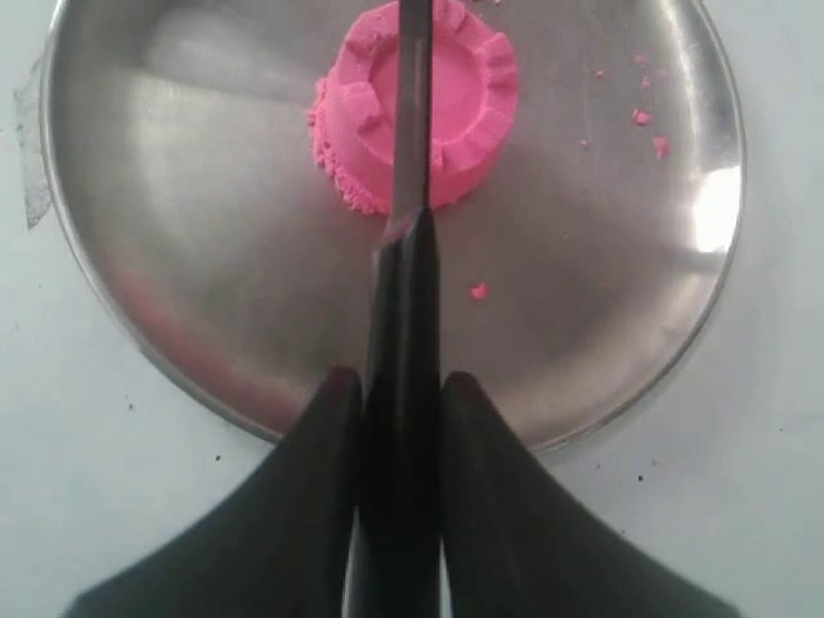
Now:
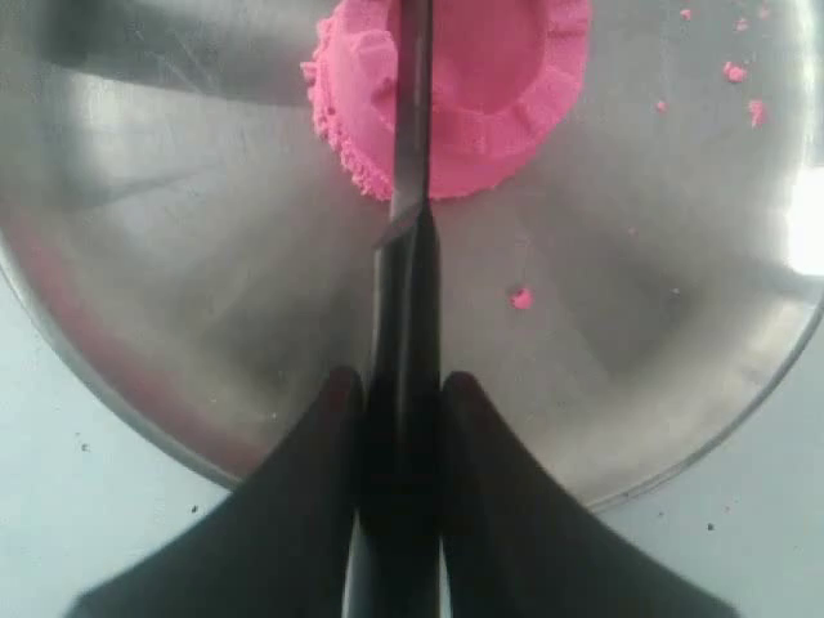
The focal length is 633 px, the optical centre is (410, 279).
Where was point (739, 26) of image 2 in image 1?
[643, 82]
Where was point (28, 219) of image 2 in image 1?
[95, 227]
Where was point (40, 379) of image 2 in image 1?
[98, 352]
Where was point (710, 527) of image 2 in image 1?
[640, 478]
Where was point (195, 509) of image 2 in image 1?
[218, 458]
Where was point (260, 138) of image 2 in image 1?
[272, 167]
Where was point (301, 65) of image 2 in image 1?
[304, 112]
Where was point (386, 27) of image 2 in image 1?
[369, 80]
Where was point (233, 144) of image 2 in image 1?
[251, 172]
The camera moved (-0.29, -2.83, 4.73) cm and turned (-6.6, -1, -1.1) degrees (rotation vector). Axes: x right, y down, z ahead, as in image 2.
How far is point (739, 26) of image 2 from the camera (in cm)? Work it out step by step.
In image 1: (643, 82)
Lens distortion: small
With the camera's turn undone = (643, 82) rotated by (6.6, 1, 1.1) degrees = (671, 2)
Shift in x = 671 − 739 = -68 px
Pixels from centre = 671 − 410 = 261 px
Depth = (focal length × move right − pixels from centre × move ahead) / shift = (633 × (-0.29) − 261 × 4.73) / (-68) = (-183.57 − 1234.53) / (-68) = -1418.1 / (-68) = 20.9 cm
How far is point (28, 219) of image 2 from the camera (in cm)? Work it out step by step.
In image 1: (95, 227)
Lens distortion: small
With the camera's turn undone = (95, 227) rotated by (6.6, 1, 1.1) degrees = (105, 147)
Shift in x = 105 − 28 = 77 px
Pixels from centre = 105 − 410 = -305 px
Depth = (focal length × move right − pixels from centre × move ahead) / shift = (633 × (-0.29) − (-305) × 4.73) / 77 = (-183.57 − (-1442.65)) / 77 = 1259.08 / 77 = 16.4 cm
